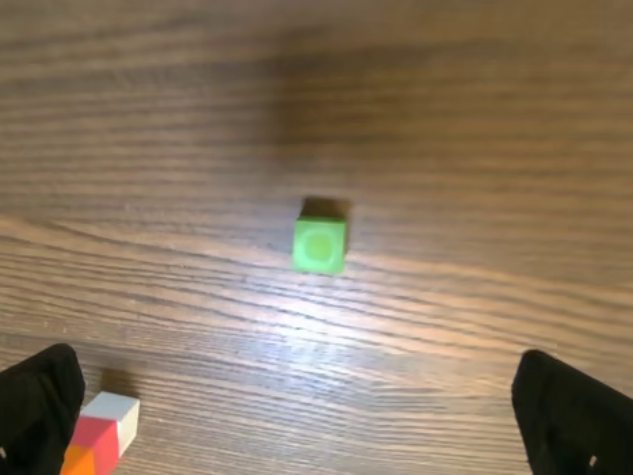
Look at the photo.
Q: What distance along the pointing axis separates the jaws from the green cube near (319, 242), in m? Leave out the unit.
A: 0.119
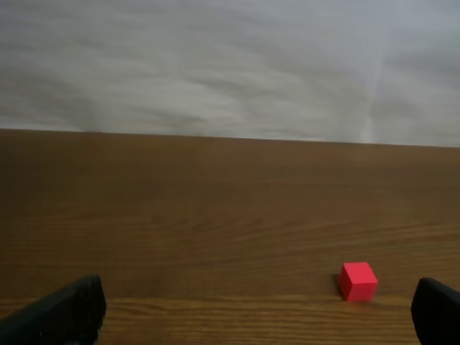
Q: What distance along the pointing axis separates the jaws from the red cube, in m? Leave out the unit.
A: 0.160
